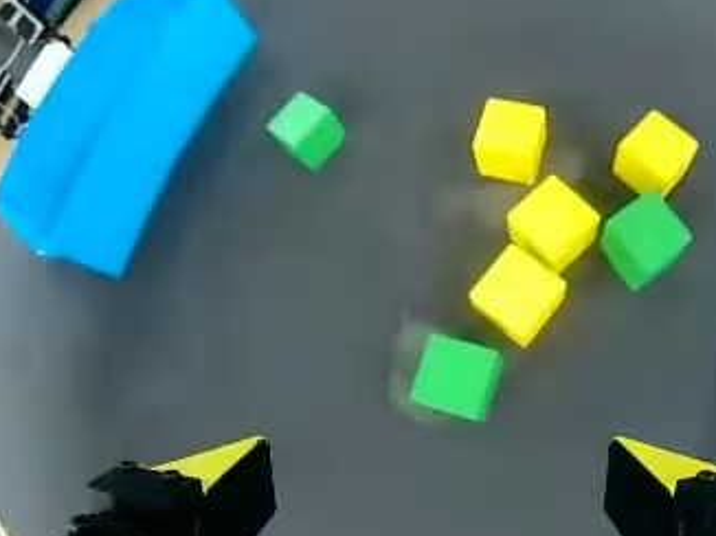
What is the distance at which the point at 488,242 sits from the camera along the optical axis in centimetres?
22.3

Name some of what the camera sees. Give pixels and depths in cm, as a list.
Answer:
- black table (266, 343): 25.1 cm

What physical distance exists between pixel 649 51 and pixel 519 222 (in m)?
0.160

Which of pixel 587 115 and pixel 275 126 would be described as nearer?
pixel 587 115

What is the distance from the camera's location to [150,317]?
0.290 metres

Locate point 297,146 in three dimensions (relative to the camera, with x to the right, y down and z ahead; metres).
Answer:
(-0.035, -0.068, 0.254)

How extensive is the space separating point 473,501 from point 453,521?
0.045 feet

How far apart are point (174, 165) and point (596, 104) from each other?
28.7 centimetres

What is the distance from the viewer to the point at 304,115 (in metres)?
0.257

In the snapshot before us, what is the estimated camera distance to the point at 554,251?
7.17 inches

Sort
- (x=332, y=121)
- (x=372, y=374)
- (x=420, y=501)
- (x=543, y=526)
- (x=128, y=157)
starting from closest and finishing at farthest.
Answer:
(x=543, y=526) → (x=420, y=501) → (x=372, y=374) → (x=332, y=121) → (x=128, y=157)

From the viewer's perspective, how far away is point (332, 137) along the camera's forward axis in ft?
0.874

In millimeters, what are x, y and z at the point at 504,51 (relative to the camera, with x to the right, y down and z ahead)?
(85, -136, 257)

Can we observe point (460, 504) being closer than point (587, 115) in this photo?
Yes

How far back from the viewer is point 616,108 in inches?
8.64

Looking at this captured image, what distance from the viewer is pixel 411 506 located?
0.197 meters

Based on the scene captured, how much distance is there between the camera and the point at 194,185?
0.310 m

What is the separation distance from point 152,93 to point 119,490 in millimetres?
284
